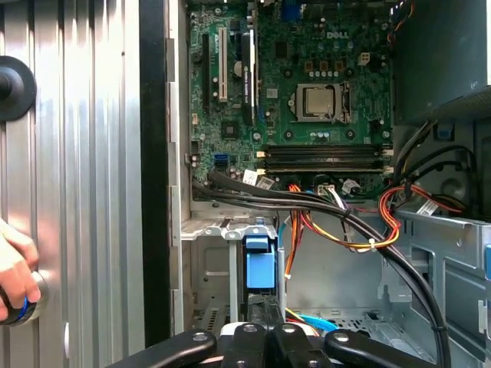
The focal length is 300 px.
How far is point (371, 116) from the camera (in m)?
0.367
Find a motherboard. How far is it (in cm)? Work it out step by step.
Location: (290, 84)
Opposite edges: (190, 100), (390, 98)
Size in the image = √((390 - 190)² + (100 - 98)²) = 200 px
Actual size ≈ 24.3 cm
Distance = focal length · actual size / size in the image = 300 · 24.3 / 200 = 36.5 cm
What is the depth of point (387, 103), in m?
0.367
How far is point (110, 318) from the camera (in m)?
0.395
